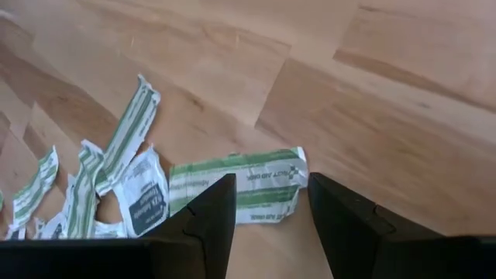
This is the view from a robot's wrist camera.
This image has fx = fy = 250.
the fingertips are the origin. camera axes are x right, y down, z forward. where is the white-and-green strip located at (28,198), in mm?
[-190, 28, 89]
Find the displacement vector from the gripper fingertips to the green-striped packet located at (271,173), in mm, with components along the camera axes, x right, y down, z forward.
[-2, -4, -1]
